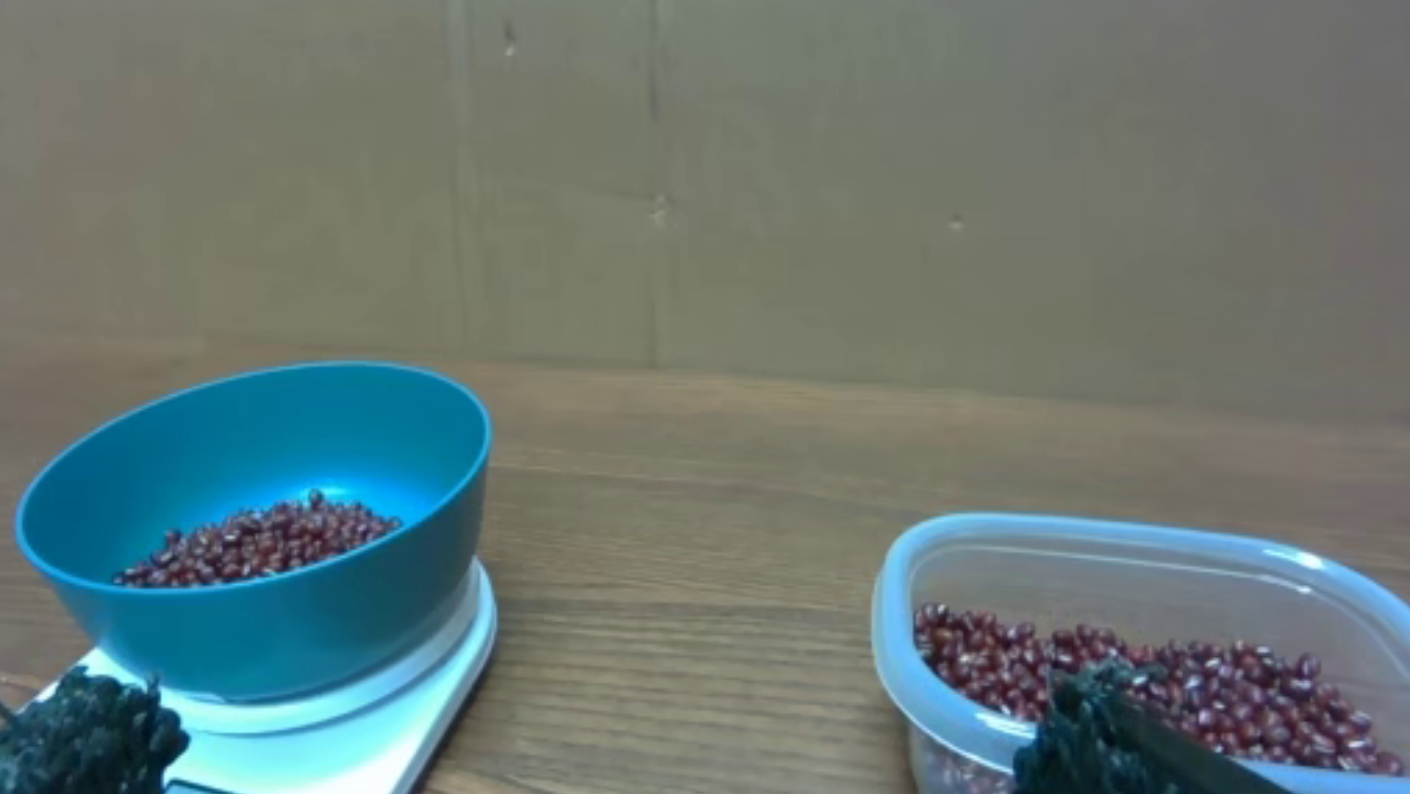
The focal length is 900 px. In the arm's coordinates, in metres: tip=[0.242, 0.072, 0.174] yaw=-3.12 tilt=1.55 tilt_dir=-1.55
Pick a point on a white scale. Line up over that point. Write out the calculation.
White scale: at (292, 775)
Where the gripper would land: below the image
Offset right in the image ≈ -0.111 m
Offset up in the image ≈ 0.142 m
Image right, in the arm's axes = (cos(yaw), sin(yaw)) = (cos(-3.12), sin(-3.12)) = (-1.000, -0.022)
Image up, in the arm's axes = (-sin(yaw), cos(yaw)) = (0.022, -1.000)
Move = offset right * image right + offset up * image up = -0.111 * (-1.000, -0.022) + 0.142 * (0.022, -1.000) = (0.114, -0.140) m
Goal = tip + move = (0.242, 0.072) + (0.114, -0.140) = (0.356, -0.068) m
Length of the move = sqrt(0.114^2 + (-0.140)^2) = 0.181 m
Lined up to begin with (within 0.02 m)? 0.181 >= 0.02, so no
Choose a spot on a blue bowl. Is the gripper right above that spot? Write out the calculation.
Blue bowl: at (367, 431)
Where the gripper would land: below the image
Offset right in the image ≈ -0.112 m
Offset up in the image ≈ 0.288 m
Image right, in the arm's axes = (cos(yaw), sin(yaw)) = (cos(-3.12), sin(-3.12)) = (-1.000, -0.022)
Image up, in the arm's axes = (-sin(yaw), cos(yaw)) = (0.022, -1.000)
Move = offset right * image right + offset up * image up = -0.112 * (-1.000, -0.022) + 0.288 * (0.022, -1.000) = (0.118, -0.286) m
Goal = tip + move = (0.242, 0.072) + (0.118, -0.286) = (0.360, -0.214) m
Length of the move = sqrt(0.118^2 + (-0.286)^2) = 0.309 m
Lined up (within 0.02 m)? 0.309 >= 0.02, so no
